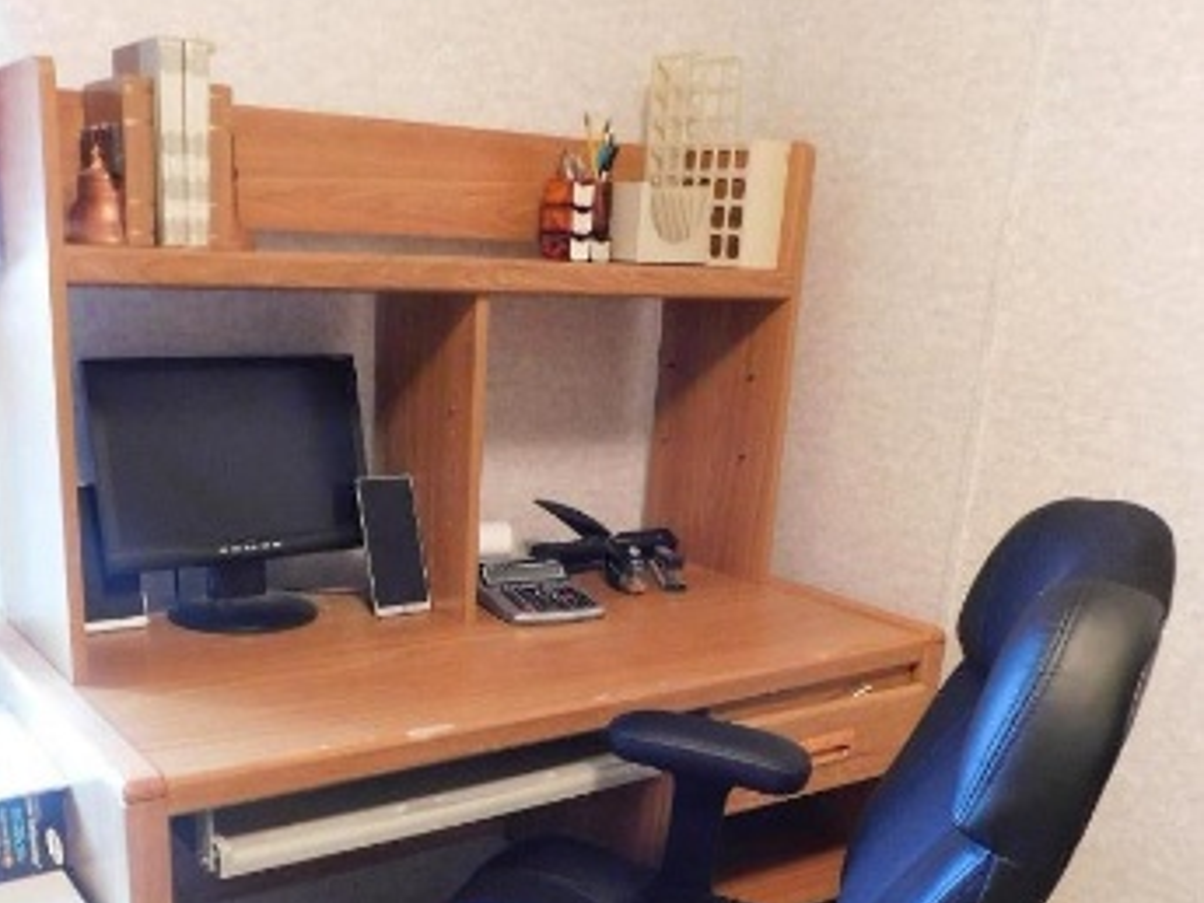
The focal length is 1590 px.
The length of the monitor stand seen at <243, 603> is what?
roughly 0.18 m
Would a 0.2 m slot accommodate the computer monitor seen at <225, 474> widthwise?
no
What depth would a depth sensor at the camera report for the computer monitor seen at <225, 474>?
roughly 2.02 m
